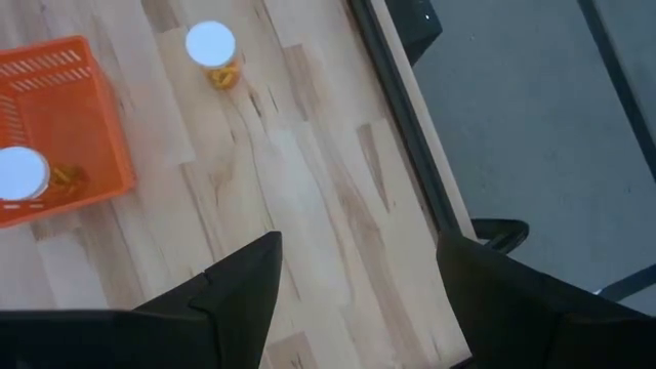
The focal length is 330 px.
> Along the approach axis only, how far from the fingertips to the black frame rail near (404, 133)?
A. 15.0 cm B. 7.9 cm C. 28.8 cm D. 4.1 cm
C. 28.8 cm
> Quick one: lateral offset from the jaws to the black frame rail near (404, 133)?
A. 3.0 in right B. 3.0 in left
A. 3.0 in right
